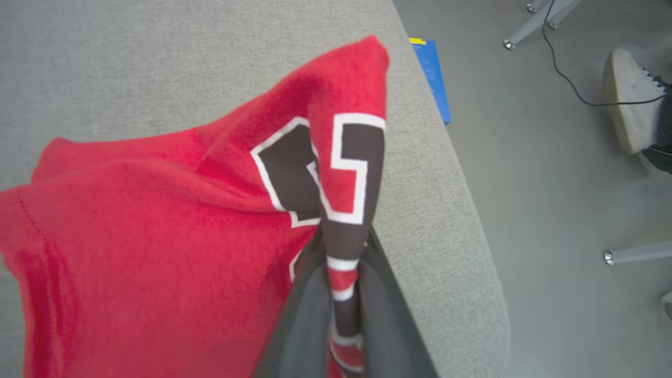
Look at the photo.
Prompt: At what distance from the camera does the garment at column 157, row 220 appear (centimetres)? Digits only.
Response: 14.6

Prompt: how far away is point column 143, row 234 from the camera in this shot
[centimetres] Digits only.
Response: 14.3

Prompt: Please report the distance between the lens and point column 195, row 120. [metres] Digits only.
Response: 0.177

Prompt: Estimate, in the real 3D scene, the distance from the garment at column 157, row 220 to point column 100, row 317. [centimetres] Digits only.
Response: 5.8

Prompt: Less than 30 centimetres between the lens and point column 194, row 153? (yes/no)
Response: yes

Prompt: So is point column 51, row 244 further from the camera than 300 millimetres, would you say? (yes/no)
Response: no

